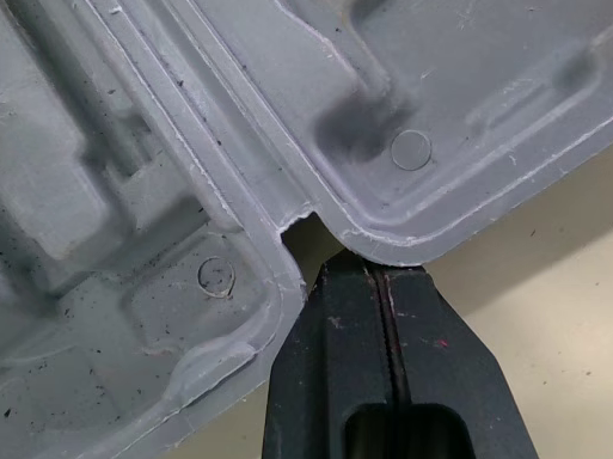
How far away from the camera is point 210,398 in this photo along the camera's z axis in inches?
3.33

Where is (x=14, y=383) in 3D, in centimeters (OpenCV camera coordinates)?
(-6.4, 3.4, 10.6)

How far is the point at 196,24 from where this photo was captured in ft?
0.319

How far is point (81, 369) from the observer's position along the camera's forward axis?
0.103 metres

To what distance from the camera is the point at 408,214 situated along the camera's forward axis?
0.087 m

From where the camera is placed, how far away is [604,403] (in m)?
0.092

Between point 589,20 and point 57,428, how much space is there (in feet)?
0.458

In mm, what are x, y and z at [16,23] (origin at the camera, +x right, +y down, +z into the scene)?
(-65, -46, 106)

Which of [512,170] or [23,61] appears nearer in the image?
[512,170]

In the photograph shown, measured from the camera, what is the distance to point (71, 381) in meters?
0.103

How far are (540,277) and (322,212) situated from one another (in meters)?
0.048

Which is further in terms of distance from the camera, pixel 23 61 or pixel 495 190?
pixel 23 61

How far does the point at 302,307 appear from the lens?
8.3 centimetres

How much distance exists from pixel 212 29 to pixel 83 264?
56 mm

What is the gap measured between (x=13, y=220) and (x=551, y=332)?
0.391 ft

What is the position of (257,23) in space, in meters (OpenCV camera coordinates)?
(-0.010, -0.042, 0.096)

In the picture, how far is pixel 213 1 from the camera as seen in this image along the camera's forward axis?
0.321ft

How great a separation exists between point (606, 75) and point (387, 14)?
44mm

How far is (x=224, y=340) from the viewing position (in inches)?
3.43

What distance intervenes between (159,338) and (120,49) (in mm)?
59
